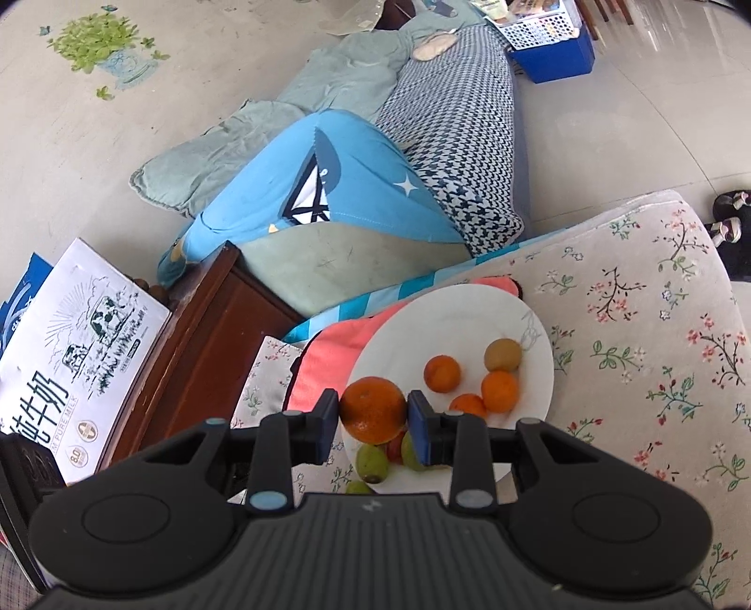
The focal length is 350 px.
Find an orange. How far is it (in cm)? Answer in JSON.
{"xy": [371, 407], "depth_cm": 12.9}
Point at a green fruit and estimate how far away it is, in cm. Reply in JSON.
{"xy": [371, 462], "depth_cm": 26.1}
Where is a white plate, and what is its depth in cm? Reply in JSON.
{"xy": [455, 320], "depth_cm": 32.5}
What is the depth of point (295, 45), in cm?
124.0
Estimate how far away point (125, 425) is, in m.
0.342
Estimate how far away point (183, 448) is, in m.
0.075
